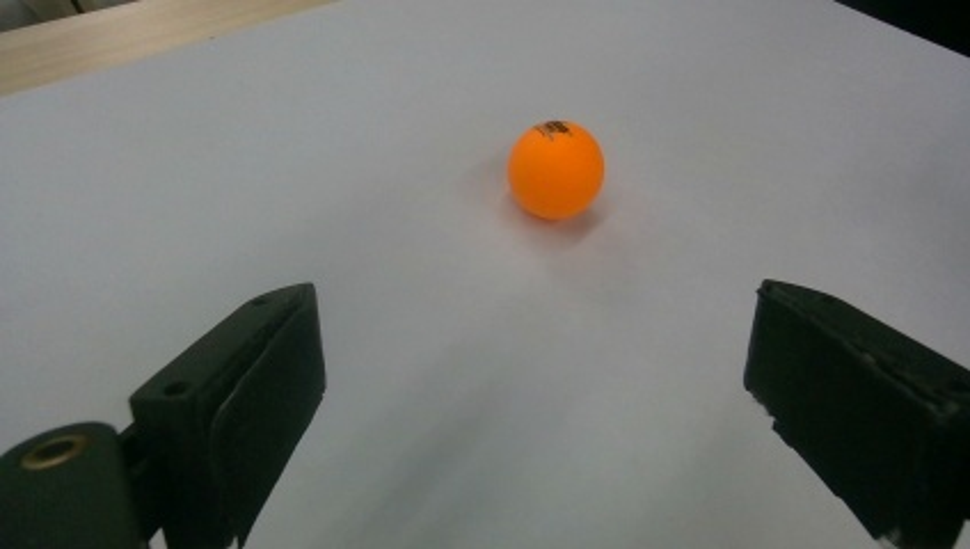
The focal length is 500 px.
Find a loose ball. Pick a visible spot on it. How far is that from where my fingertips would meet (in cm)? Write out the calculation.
Where the fingertips would meet: pixel (527, 307), depth ≈ 11.4 cm
Loose ball: pixel (557, 170), depth ≈ 19.2 cm
Ahead = object depth − fingertip depth = 19.2 − 11.4 = 7.8 cm
Right of the fingertips ≈ 1.8 cm
Down from the fingertips ≈ -4.8 cm
Distance = √(ahead² + right² + down²) = √(7.8² + 1.8² + (-4.8)²) = 9.3 cm
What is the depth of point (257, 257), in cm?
19.3
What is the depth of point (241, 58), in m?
0.265
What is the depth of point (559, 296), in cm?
19.6
